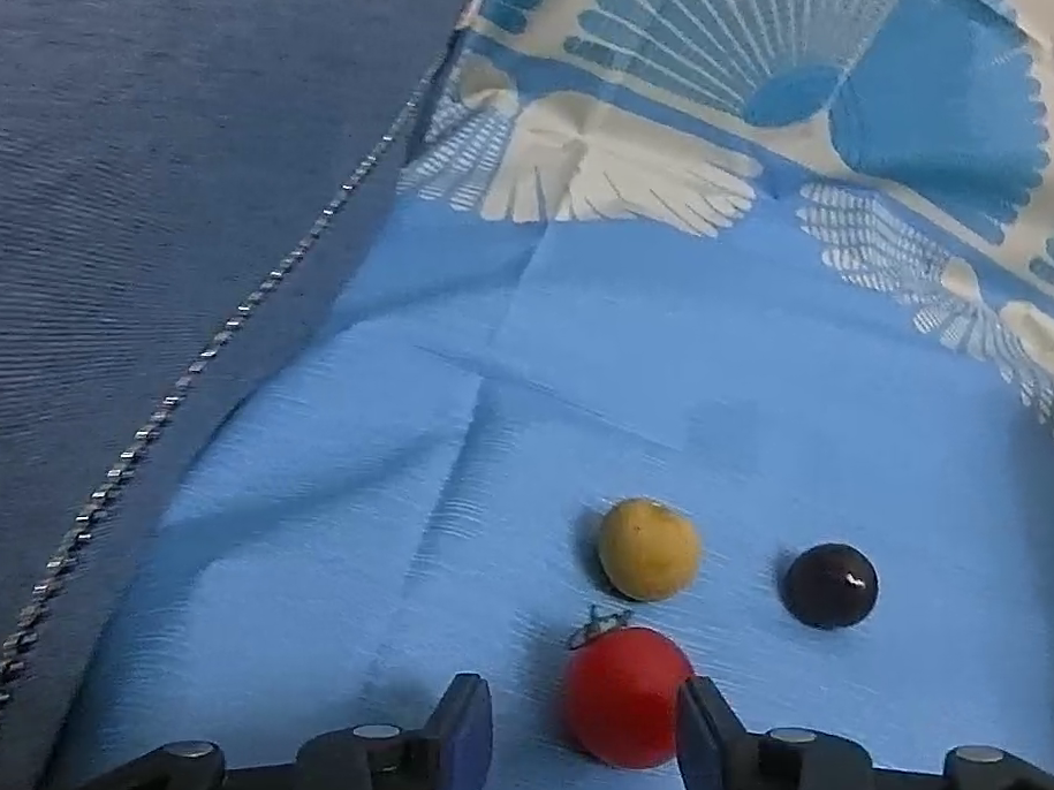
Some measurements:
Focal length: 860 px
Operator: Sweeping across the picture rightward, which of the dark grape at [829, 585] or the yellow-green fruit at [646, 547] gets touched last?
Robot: the dark grape
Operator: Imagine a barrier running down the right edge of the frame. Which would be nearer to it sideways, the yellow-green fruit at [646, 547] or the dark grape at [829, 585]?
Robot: the dark grape
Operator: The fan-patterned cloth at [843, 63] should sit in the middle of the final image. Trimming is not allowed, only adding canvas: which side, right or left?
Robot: right
